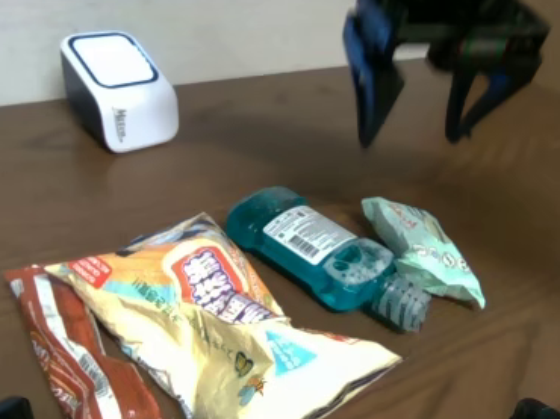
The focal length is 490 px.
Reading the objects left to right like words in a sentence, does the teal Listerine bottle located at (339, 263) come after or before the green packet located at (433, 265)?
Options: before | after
before
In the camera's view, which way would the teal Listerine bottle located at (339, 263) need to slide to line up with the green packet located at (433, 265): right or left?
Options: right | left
right
